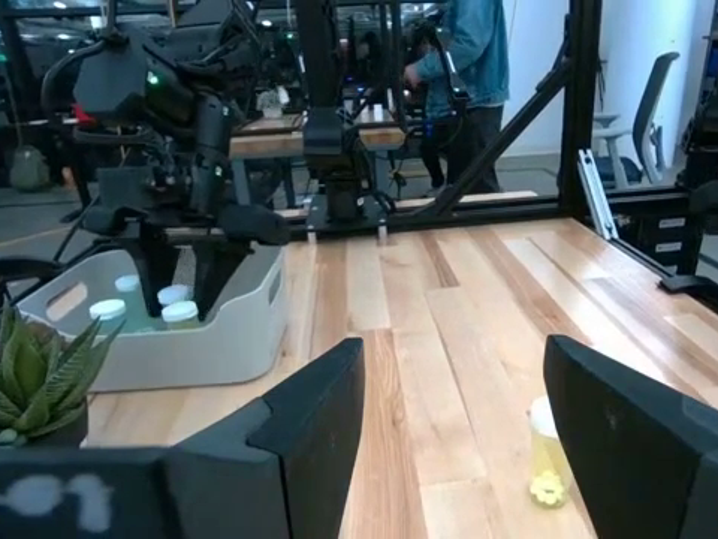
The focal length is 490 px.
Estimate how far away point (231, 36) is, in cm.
42.6
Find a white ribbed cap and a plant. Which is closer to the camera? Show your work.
White ribbed cap: pixel (174, 294), depth ≈ 42.3 cm
Plant: pixel (17, 396), depth ≈ 27.6 cm
Depths: 27.6 < 42.3
Closer to the camera: plant
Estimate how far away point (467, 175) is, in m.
0.730
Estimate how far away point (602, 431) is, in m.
0.079
